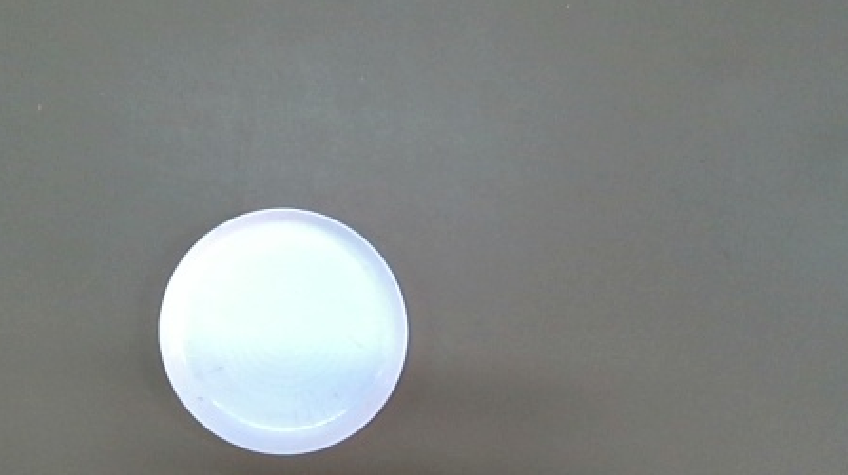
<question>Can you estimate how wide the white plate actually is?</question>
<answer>18.6cm</answer>
